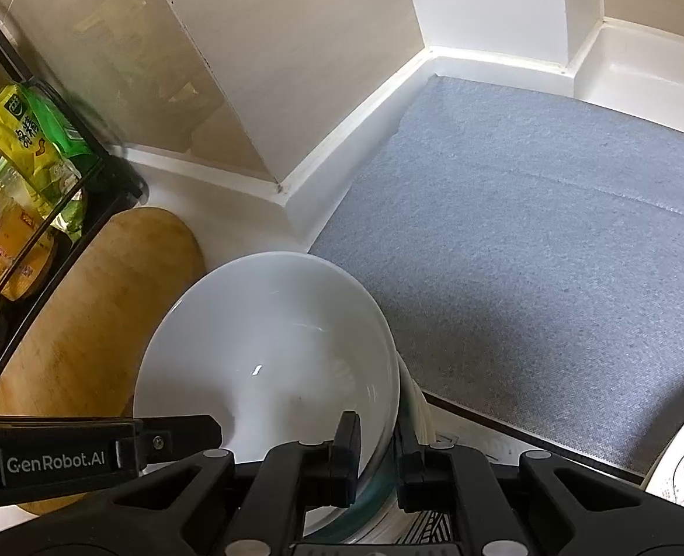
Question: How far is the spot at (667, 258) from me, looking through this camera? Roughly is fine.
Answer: 25 centimetres

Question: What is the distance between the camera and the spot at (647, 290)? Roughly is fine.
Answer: 25 centimetres

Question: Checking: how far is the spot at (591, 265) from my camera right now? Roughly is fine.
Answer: 27 centimetres

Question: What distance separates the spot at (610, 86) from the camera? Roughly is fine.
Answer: 39 centimetres

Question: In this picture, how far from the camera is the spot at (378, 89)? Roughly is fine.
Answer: 39 centimetres

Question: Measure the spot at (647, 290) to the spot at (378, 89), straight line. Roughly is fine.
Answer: 29 centimetres

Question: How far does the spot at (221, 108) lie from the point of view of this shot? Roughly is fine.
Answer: 29 centimetres

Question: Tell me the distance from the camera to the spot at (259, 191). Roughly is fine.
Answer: 35 centimetres

